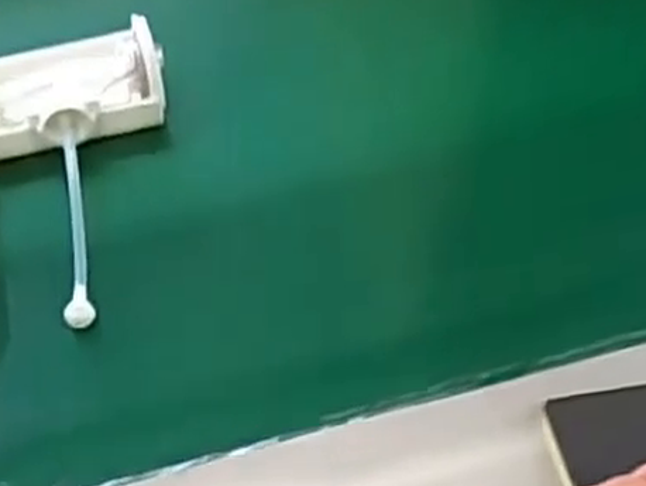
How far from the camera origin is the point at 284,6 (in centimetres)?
79.3

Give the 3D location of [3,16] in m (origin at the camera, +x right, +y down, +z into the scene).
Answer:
(-0.217, -0.153, 0.739)

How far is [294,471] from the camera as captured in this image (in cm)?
46.1

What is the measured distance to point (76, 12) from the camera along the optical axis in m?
0.752

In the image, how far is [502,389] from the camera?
1.598ft

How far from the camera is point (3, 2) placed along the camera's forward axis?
0.737 meters

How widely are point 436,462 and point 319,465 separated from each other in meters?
0.051

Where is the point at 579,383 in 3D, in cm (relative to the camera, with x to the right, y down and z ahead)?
(11.5, 6.3, 48.6)

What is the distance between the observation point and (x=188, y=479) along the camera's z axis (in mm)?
464

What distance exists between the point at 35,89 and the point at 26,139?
3.4 centimetres

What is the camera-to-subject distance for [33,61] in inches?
24.28

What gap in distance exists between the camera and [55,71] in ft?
2.007

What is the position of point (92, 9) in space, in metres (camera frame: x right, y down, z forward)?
(-0.160, -0.160, 0.754)

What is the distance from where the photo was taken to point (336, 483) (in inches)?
17.95
